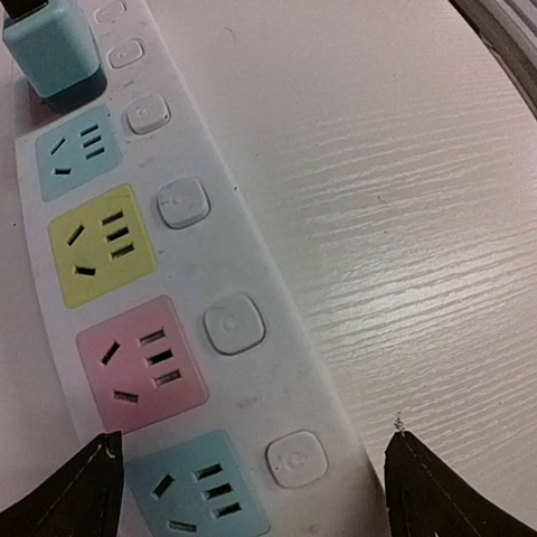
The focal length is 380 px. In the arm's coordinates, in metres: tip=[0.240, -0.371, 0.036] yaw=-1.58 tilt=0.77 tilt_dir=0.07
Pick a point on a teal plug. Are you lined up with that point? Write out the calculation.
Teal plug: at (49, 50)
Where the gripper would land if lowered vertically: (256, 455)
Offset right in the image ≈ -0.070 m
Offset up in the image ≈ 0.124 m
Image right, in the arm's axes = (cos(yaw), sin(yaw)) = (cos(-1.58), sin(-1.58)) = (-0.009, -1.000)
Image up, in the arm's axes = (-sin(yaw), cos(yaw)) = (1.000, -0.009)
Move = offset right · image right + offset up · image up = -0.070 · (-0.009, -1.000) + 0.124 · (1.000, -0.009) = (0.125, 0.069) m
Goal = tip + move = (0.240, -0.371) + (0.125, 0.069) = (0.365, -0.302) m
Distance to move = √(0.125² + 0.069²) = 0.143 m
Lined up (within 0.02 m)? 0.143 ≥ 0.02, so no
